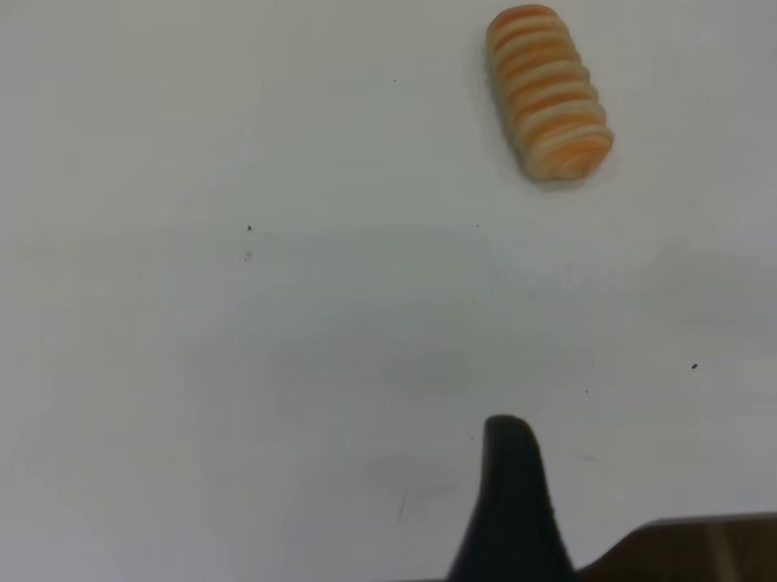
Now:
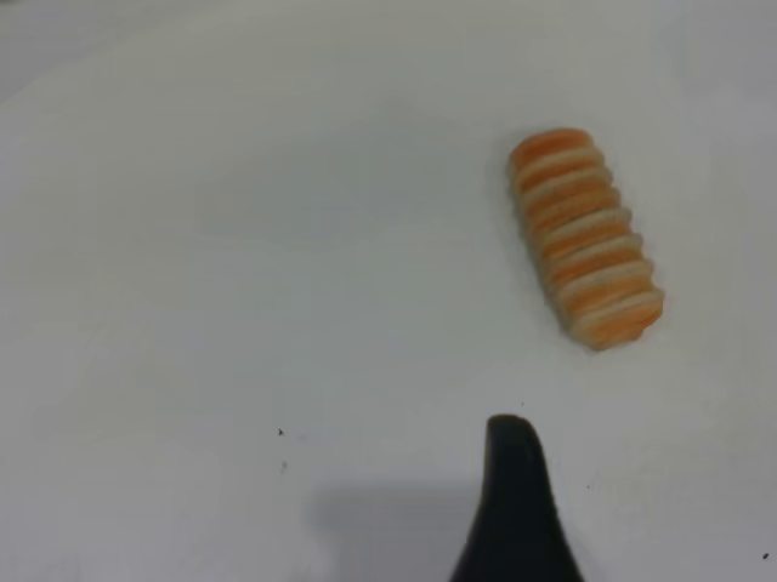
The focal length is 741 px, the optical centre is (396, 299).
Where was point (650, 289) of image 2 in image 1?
[601, 124]
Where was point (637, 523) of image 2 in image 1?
[574, 327]
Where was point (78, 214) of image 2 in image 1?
[90, 44]
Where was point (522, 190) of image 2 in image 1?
[495, 50]
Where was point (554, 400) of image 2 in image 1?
[506, 225]
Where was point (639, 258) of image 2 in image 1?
[593, 101]
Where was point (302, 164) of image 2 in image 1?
[300, 28]
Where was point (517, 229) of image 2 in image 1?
[488, 94]
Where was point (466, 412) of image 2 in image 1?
[424, 228]
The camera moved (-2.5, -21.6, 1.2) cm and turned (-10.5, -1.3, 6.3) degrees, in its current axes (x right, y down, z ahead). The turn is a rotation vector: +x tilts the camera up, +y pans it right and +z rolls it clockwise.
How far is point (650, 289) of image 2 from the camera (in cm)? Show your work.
In image 1: (601, 124)
Lens distortion: small
With the camera's turn undone = (601, 124) rotated by (10.5, 1.3, -6.3) degrees = (604, -54)
Disparity in y = -54 − 289 = -343 px
Pixels from centre = -54 − 299 = -353 px
Depth = (focal length × move down − pixels from centre × move ahead) ÷ disparity = (741 × (-21.6) − (-353) × 1.2) ÷ (-343) = (-16005.6 − (-423.6)) ÷ (-343) = -15582 ÷ (-343) = 45.4 cm
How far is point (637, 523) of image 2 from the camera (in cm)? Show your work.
In image 1: (574, 327)
Lens distortion: small
With the camera's turn undone = (574, 327) rotated by (10.5, 1.3, -6.3) degrees = (589, 169)
Disparity in y = 169 − 523 = -354 px
Pixels from centre = 169 − 299 = -130 px
Depth = (focal length × move down − pixels from centre × move ahead) ÷ disparity = (741 × (-21.6) − (-130) × 1.2) ÷ (-354) = (-16005.6 − (-156)) ÷ (-354) = -15849.6 ÷ (-354) = 44.8 cm
